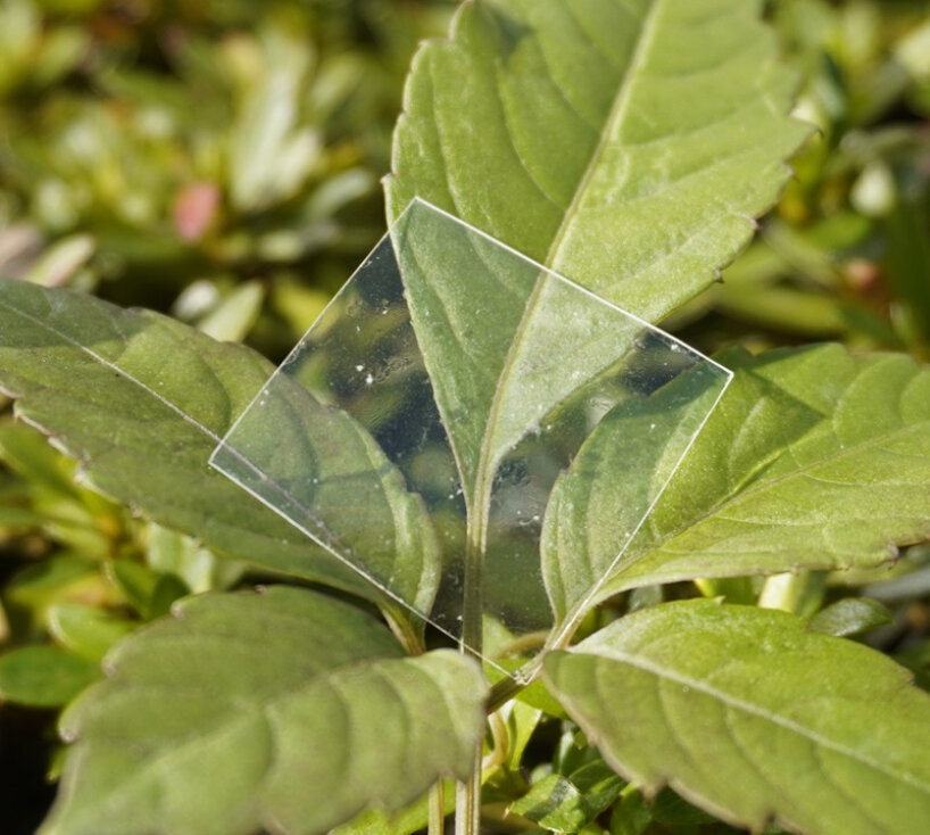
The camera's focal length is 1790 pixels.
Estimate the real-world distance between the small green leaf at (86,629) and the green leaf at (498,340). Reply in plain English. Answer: About 5.5 cm.
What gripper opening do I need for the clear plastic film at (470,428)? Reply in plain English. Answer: Roughly 3.6 cm.
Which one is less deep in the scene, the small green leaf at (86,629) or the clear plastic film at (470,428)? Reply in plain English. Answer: Going with the clear plastic film.
